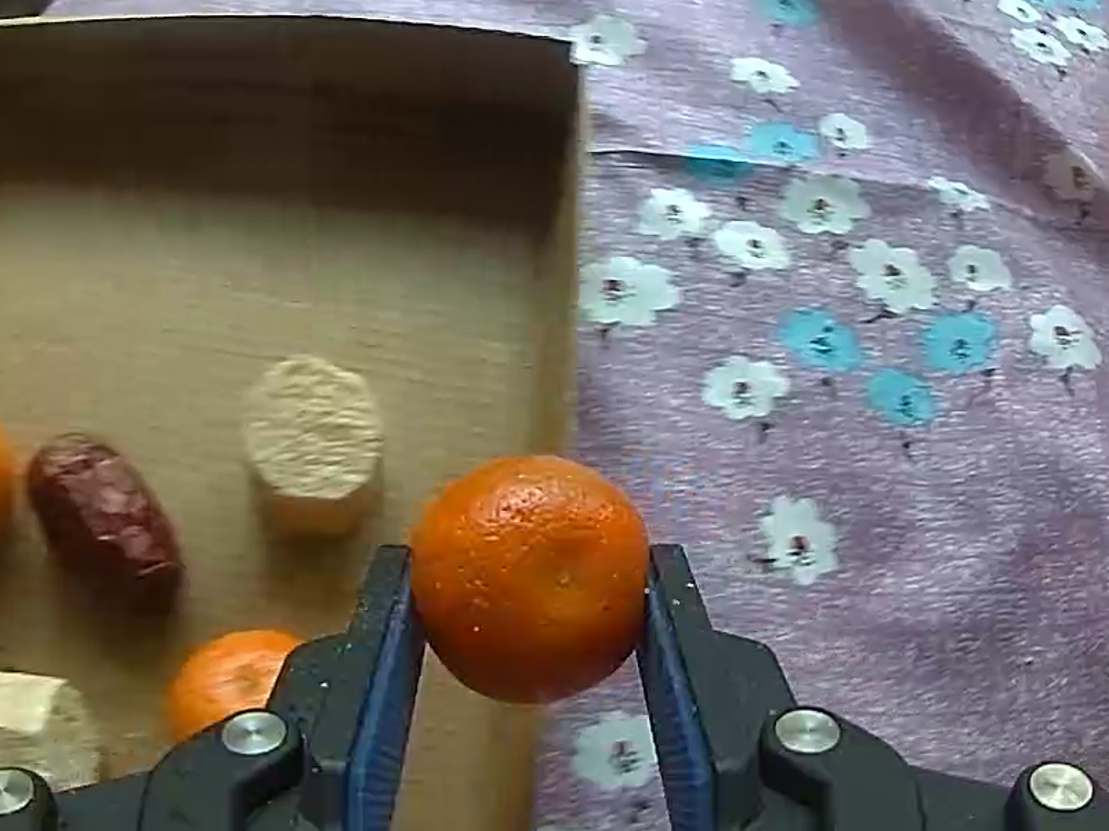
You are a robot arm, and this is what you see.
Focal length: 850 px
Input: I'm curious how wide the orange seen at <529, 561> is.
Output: Approximately 1.2 inches
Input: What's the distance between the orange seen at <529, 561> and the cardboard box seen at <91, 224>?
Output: Approximately 7.4 inches
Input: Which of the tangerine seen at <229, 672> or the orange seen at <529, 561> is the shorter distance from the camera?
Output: The orange
